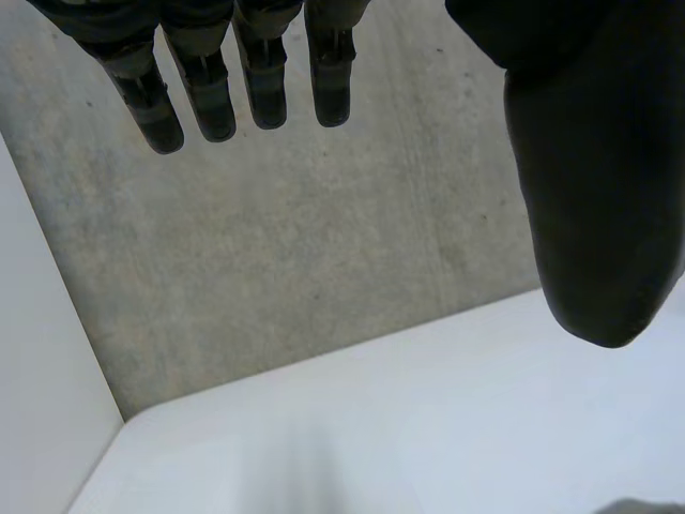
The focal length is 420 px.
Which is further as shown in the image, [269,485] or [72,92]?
[72,92]

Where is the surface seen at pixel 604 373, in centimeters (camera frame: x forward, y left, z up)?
(47.9, -30.0, -13.0)

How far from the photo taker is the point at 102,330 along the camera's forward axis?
0.654 meters

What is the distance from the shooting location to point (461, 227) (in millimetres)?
704

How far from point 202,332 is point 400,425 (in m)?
0.363

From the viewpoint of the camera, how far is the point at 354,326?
71.2 centimetres

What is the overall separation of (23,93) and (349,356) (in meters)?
0.603

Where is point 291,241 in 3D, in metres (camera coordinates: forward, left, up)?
(0.668, 0.082, 0.030)

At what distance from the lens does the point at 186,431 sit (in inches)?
22.84

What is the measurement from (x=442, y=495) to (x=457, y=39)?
0.619 meters

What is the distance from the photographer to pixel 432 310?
28.60 inches

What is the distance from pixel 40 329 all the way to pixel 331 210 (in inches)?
16.98

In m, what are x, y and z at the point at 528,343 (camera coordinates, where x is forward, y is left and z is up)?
(0.580, -0.256, -0.115)

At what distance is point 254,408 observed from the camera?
0.589 metres

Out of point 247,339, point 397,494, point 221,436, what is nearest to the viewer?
point 397,494

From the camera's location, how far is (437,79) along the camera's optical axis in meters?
0.650

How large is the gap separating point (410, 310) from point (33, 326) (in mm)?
546

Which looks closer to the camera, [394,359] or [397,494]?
[397,494]

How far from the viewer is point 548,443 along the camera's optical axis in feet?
1.304

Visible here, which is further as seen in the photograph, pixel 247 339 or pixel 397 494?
pixel 247 339

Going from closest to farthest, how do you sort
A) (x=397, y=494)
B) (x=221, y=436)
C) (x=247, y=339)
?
(x=397, y=494)
(x=221, y=436)
(x=247, y=339)

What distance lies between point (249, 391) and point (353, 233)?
29.4 cm

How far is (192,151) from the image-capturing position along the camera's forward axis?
24.45 inches
